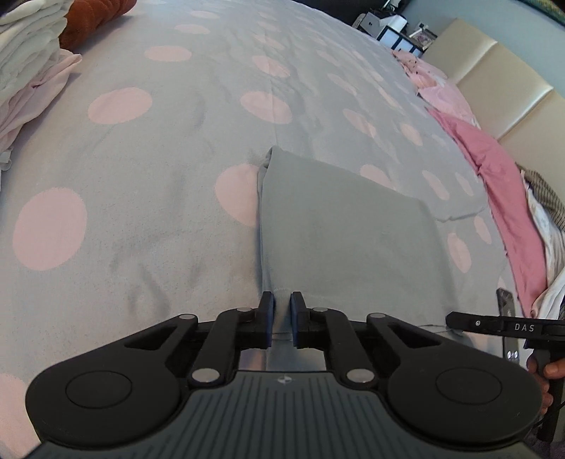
[INFO] distance from the point at column 131, row 283 to the pink clothes @ column 494, row 176 (mm): 898
[INFO] the point at column 193, row 155/the pink clothes @ column 494, row 176 closer to camera: point at column 193, row 155
[INFO] the polka-dot bedspread @ column 148, row 183 camera range (mm): 193
[INFO] the point at column 131, row 283 distance from viewpoint (mm): 155
[INFO] the point at column 71, row 123 z distance from camera (mm): 181
[INFO] distance from camera to the point at column 101, row 220 (mm): 162
[INFO] the point at column 72, row 140 depth (mm): 176
